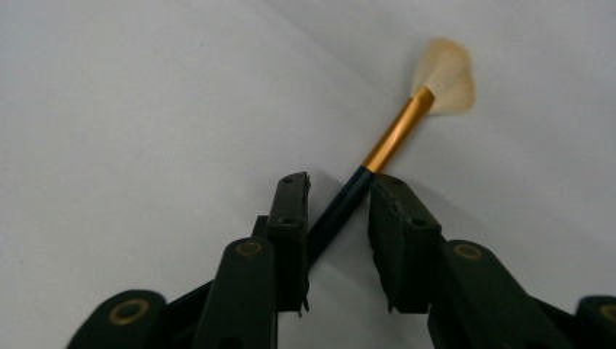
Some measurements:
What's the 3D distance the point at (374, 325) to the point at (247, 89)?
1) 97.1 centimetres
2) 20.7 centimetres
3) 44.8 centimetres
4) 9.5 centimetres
4
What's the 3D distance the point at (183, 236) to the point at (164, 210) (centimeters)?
1.2 centimetres
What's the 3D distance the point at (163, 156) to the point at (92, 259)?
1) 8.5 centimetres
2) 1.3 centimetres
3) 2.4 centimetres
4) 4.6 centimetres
4
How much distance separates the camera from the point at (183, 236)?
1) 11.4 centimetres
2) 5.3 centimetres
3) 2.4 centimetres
1
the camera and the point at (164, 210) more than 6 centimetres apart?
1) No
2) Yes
2
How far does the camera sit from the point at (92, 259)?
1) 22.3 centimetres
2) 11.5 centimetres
2
